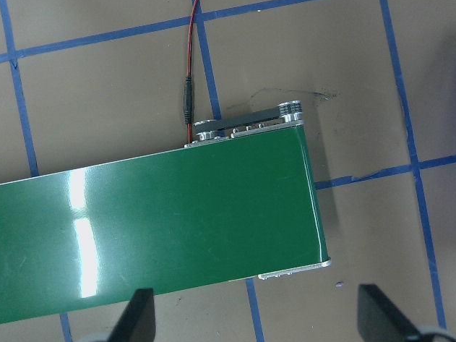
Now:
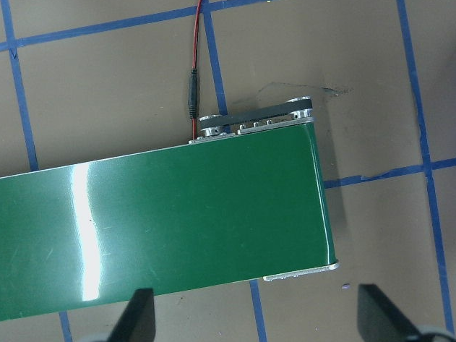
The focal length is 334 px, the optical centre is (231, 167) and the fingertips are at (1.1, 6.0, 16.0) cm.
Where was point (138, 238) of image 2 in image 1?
[135, 240]
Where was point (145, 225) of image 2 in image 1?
[142, 228]
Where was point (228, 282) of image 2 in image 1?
[224, 280]
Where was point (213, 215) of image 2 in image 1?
[208, 216]
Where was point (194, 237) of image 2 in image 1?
[189, 238]
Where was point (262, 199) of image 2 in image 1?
[256, 200]
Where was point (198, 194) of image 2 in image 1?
[193, 196]
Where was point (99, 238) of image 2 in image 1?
[96, 241]
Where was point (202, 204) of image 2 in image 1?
[197, 206]
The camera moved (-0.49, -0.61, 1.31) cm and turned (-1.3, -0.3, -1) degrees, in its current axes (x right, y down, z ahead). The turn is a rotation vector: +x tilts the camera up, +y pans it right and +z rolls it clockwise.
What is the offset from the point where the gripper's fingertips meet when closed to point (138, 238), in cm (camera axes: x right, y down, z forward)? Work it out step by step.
Same point in image 1: (135, 240)
Lens distortion: small
Corrected for the turn = (135, 240) rotated by (1.3, 0.3, 1) degrees = (136, 230)
Disparity in y = 230 - 238 = -8 px, too small to triangulate
Depth by eye ≈ 35.4 cm
Right of the camera = (x - centre x) · depth / focal length = (138 - 231) · 35.4 / 334 = -9.9 cm
Down from the camera = (y - centre y) · depth / focal length = (238 - 167) · 35.4 / 334 = 7.5 cm
Offset = (right, down, depth) - fingertips = (-9.9, 7.5, 35.4) - (1.1, 6.0, 16.0) = (-11.0, 1.5, 19.4) cm
Between the fingers? no
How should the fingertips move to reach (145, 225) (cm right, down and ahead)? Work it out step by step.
Same point in image 1: (142, 228)
Lens distortion: small
Corrected for the turn = (142, 228) rotated by (1.3, 0.3, 1) degrees = (143, 219)
Disparity in y = 219 - 225 = -6 px, too small to triangulate
Depth by eye ≈ 35.4 cm
Right of the camera = (x - centre x) · depth / focal length = (145 - 231) · 35.4 / 334 = -9.1 cm
Down from the camera = (y - centre y) · depth / focal length = (225 - 167) · 35.4 / 334 = 6.1 cm
Offset = (right, down, depth) - fingertips = (-9.1, 6.1, 35.4) - (1.1, 6.0, 16.0) = (-10.2, 0.1, 19.4) cm
Between the fingers? no
